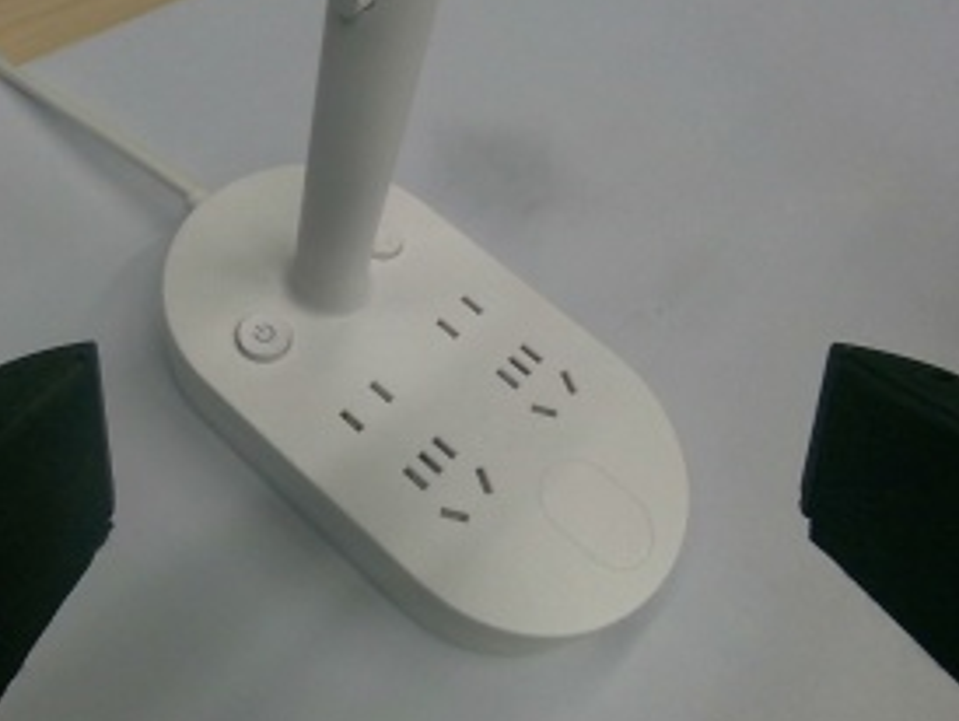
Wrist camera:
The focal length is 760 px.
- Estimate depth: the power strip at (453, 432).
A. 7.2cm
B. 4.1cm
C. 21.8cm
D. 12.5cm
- C
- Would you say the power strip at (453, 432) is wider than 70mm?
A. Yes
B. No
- A
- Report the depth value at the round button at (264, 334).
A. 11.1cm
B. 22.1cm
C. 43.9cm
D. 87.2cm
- B
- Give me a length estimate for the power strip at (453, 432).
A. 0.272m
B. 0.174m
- B
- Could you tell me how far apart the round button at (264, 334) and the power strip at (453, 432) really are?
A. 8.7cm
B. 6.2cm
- B
